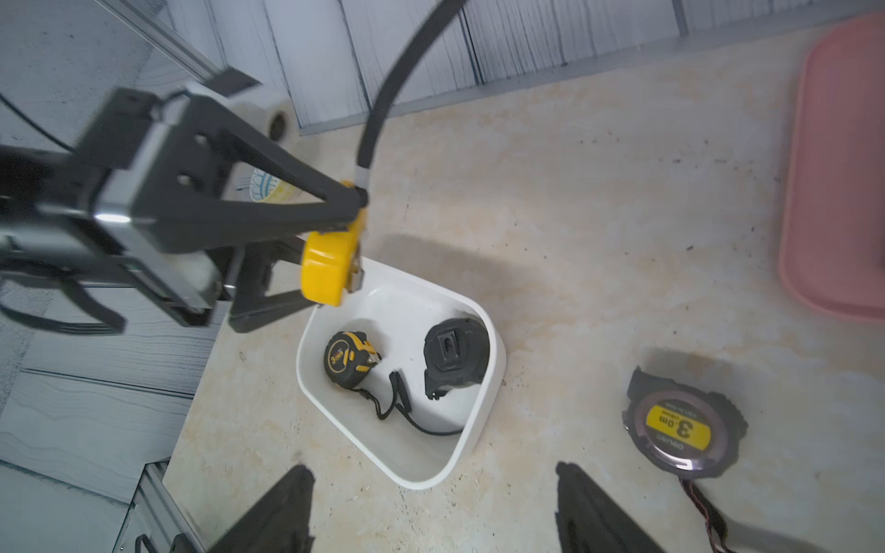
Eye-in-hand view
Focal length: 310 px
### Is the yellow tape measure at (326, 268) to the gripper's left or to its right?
Left

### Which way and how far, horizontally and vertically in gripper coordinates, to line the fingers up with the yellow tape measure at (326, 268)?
Left by 5.0 cm / up by 3.5 cm

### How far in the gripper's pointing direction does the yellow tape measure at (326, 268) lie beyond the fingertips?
About 6.5 cm

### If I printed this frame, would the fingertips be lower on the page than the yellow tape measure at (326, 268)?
Yes

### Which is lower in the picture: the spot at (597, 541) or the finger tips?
The spot at (597, 541)

